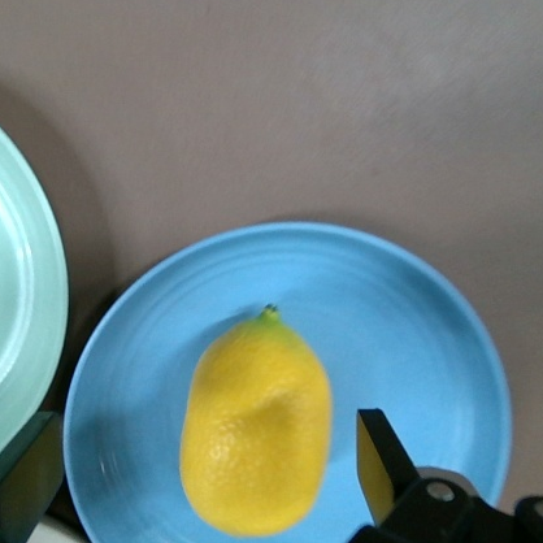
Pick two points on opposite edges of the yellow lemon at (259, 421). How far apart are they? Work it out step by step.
Physical span ≈ 5.6 cm
Endpoints: (187, 415), (330, 427)
Span in pixels = √((330 - 187)² + (427 - 415)²) = 144 px
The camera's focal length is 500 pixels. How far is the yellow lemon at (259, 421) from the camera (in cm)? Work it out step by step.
Depth = focal length × physical span / span in pixels = 500 × 5.6 / 144 = 19.4 cm
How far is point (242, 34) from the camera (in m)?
0.221
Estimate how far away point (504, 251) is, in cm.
23.6
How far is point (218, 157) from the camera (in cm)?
22.7
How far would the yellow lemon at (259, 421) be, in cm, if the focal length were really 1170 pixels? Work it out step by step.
Depth = focal length × physical span / span in pixels = 1170 × 5.6 / 144 = 45.5 cm
